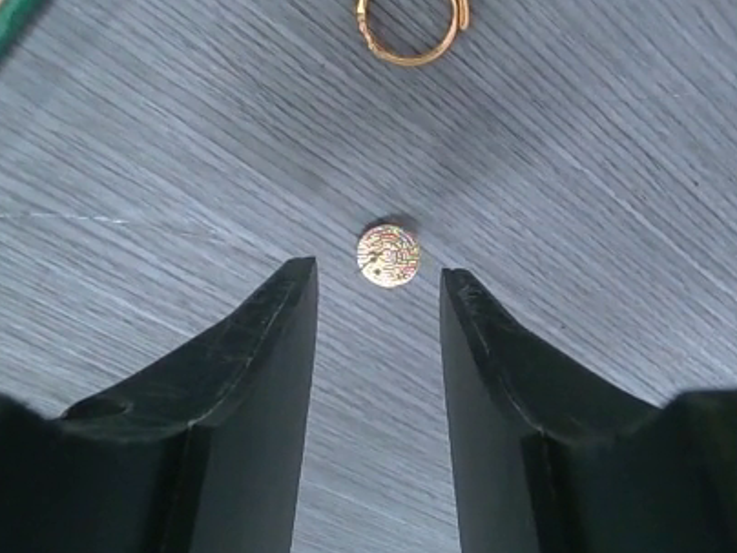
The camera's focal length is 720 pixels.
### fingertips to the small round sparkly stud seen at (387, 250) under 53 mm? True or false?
true

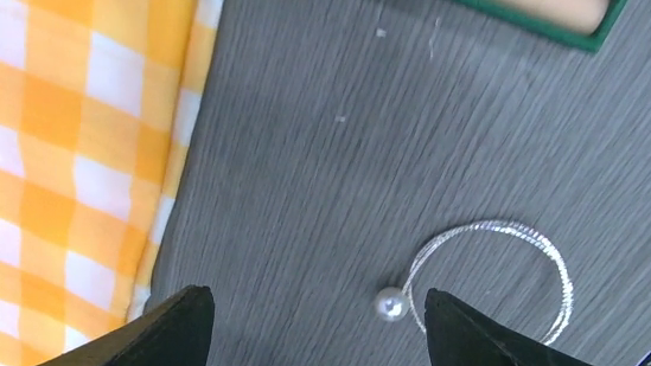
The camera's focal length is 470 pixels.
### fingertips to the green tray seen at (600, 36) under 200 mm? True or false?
true

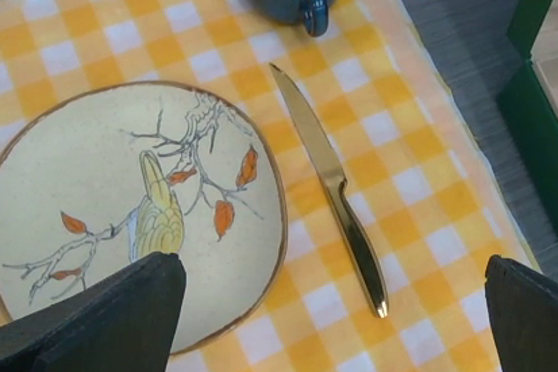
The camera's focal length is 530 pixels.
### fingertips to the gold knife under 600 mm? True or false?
true

